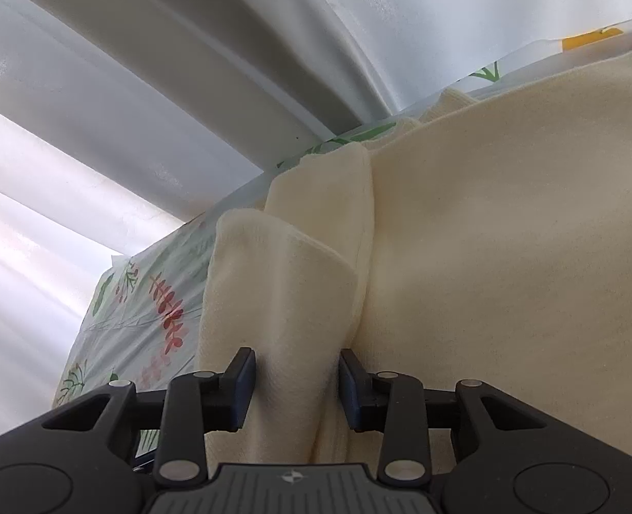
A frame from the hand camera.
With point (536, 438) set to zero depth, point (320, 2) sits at 6.9 inches.
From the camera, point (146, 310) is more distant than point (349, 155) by 7.0 inches.
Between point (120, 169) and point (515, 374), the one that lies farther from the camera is point (120, 169).
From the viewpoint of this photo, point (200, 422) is 2.7 inches away.
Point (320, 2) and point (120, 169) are 11.5 inches apart.
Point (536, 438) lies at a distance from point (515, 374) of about 2.4 inches.
